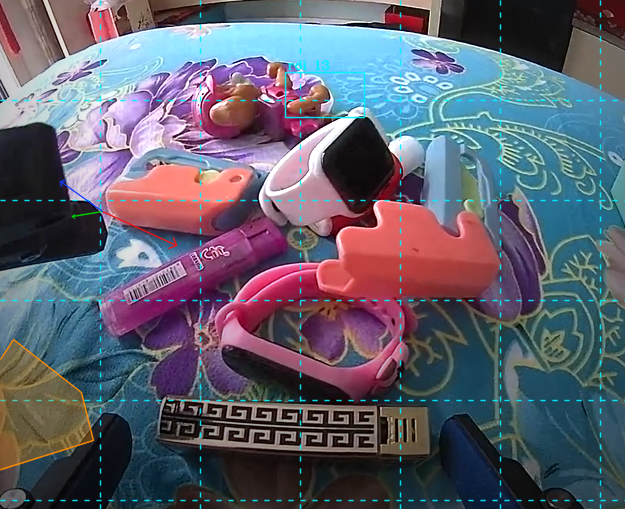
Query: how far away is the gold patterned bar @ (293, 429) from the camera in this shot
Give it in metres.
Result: Around 0.099 m
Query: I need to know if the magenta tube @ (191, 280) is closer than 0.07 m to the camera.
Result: No
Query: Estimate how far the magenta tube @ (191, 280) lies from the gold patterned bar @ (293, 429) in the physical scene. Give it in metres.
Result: Around 0.073 m
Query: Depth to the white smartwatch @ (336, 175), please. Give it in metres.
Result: Around 0.146 m
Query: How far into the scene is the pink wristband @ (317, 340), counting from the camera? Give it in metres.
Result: Around 0.138 m
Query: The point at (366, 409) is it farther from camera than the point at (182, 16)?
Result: No
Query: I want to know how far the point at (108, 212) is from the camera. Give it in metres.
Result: Around 0.187 m
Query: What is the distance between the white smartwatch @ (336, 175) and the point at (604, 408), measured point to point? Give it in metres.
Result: Around 0.142 m
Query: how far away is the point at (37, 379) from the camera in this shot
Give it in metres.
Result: Around 0.123 m
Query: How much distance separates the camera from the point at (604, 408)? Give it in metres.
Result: Around 0.112 m
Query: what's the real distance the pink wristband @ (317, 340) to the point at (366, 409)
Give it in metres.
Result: Around 0.040 m
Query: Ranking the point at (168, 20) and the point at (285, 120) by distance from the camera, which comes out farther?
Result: The point at (168, 20)
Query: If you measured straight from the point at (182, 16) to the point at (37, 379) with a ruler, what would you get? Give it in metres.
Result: Around 1.574 m
